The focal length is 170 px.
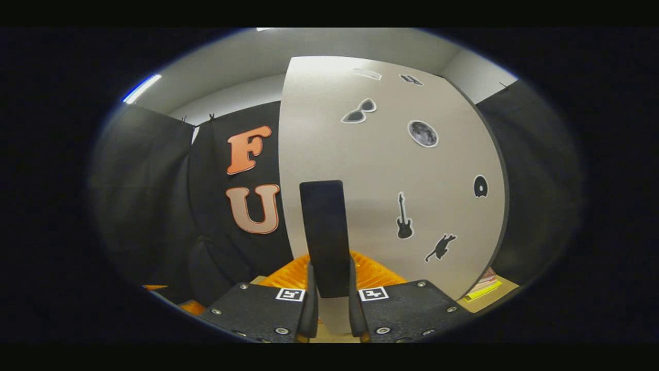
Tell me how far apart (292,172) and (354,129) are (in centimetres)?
8.6

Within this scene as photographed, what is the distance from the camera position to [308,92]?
17.3 cm

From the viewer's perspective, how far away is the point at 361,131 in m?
0.168

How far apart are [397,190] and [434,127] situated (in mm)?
114

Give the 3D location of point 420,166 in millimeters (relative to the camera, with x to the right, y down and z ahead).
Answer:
(102, -30, 164)

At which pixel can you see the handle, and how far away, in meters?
(324,232), 0.117 meters

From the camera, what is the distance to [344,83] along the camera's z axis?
17.7 cm

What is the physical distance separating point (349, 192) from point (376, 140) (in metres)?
0.072

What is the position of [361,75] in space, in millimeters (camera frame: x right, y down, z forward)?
(46, -191, 183)

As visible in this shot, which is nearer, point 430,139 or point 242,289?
point 242,289

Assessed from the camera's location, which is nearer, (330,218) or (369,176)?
(330,218)

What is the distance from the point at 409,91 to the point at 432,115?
5.4 cm

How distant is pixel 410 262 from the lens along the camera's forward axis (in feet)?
0.512

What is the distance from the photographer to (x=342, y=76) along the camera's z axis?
181mm

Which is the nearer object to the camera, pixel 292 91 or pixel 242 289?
pixel 242 289

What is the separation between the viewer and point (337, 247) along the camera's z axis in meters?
0.118

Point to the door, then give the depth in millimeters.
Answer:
(391,170), 164 millimeters

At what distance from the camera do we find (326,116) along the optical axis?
168 mm

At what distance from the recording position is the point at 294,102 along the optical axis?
0.171 m
